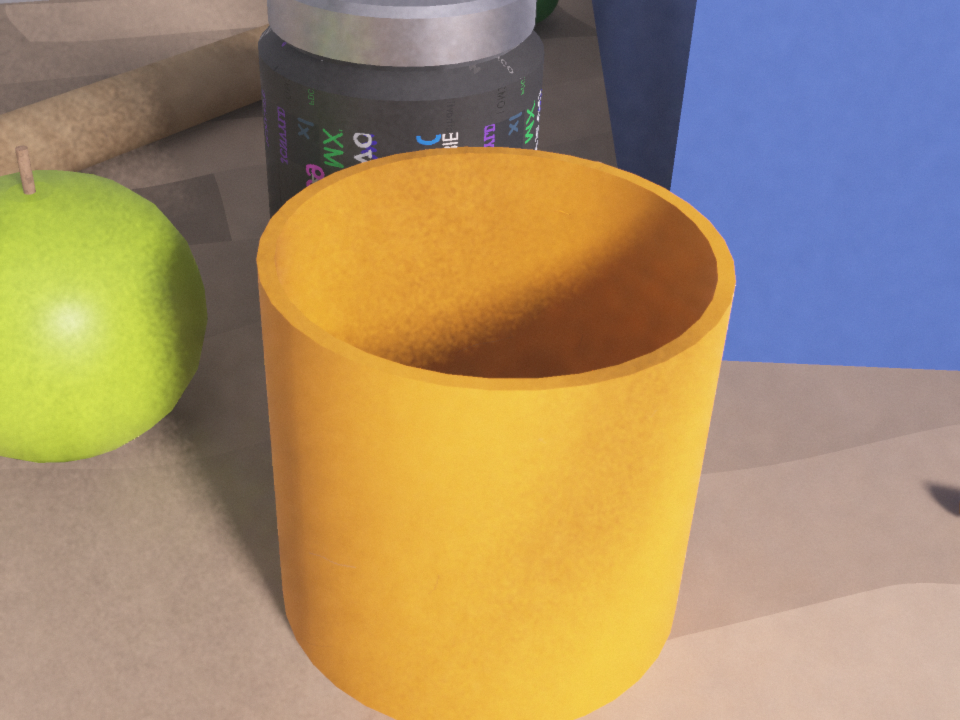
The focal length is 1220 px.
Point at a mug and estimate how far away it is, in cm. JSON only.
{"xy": [478, 481], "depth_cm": 19.1}
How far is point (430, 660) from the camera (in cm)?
21.6
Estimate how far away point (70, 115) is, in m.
0.387
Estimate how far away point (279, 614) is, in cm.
24.9
